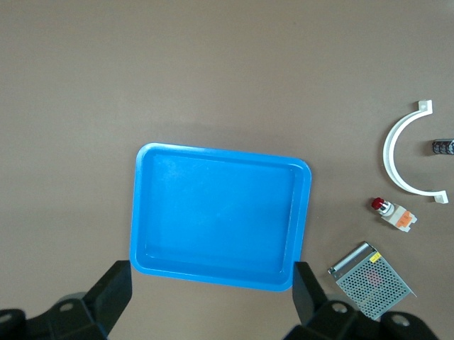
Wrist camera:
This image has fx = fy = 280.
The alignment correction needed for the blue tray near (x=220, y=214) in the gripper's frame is 1 centimeter left and 6 centimeters down.
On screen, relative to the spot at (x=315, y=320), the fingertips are higher.
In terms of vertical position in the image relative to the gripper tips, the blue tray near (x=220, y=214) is further up.
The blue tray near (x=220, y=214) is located 39 centimeters from the end effector's fingertips.
